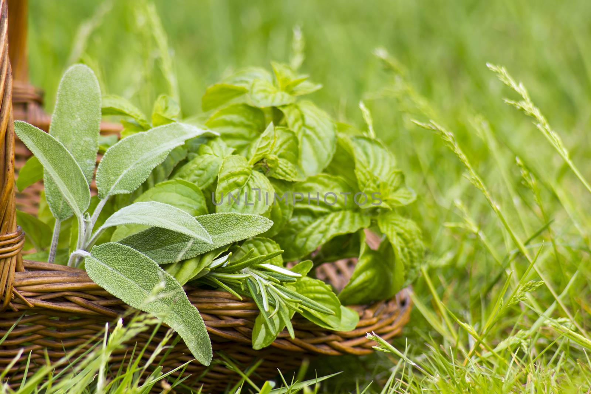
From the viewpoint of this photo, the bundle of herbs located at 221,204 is 12.4in away.
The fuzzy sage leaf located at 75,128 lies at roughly 12.7in from the camera.
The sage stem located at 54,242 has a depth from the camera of 12.5in.
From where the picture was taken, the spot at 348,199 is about 13.9in away.
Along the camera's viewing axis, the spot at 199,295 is 12.2in out.
